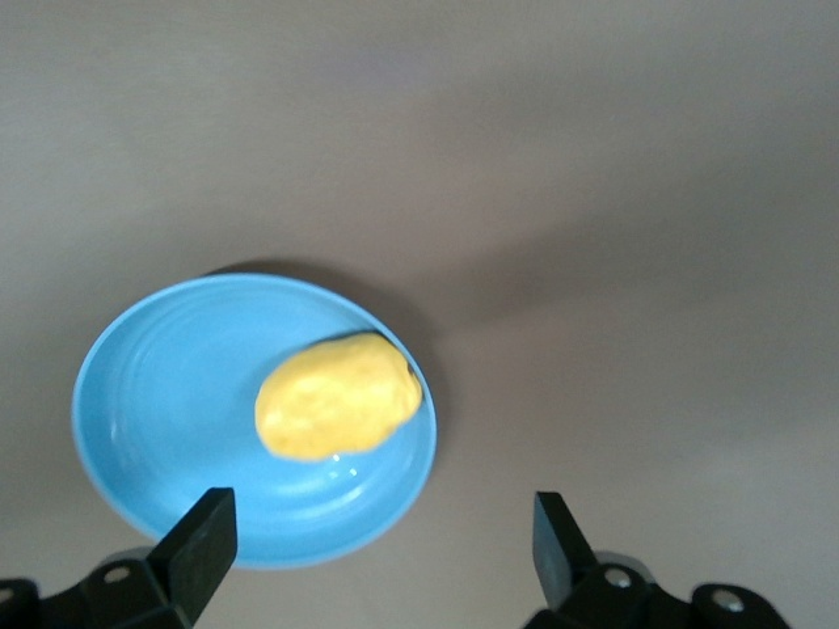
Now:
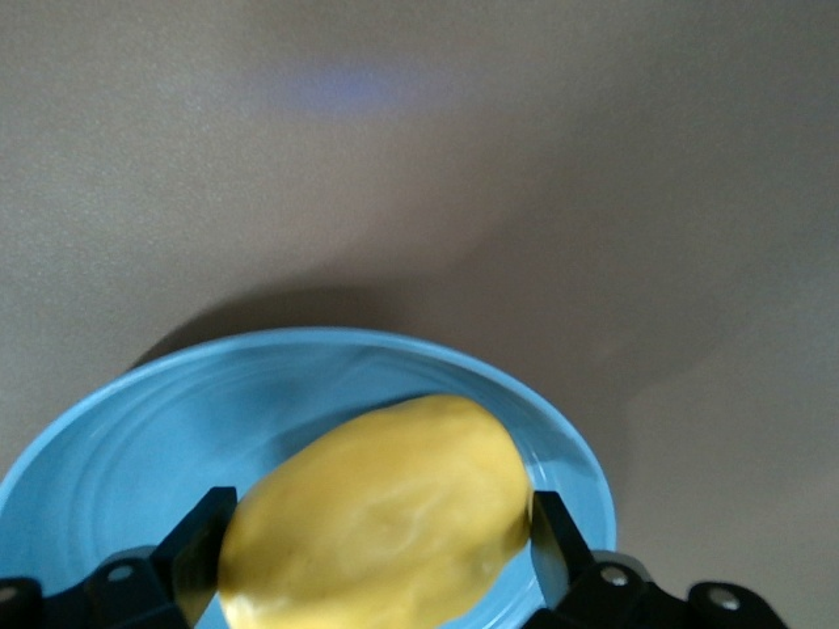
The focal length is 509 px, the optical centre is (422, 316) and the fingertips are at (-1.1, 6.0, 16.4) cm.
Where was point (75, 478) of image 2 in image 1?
[134, 342]
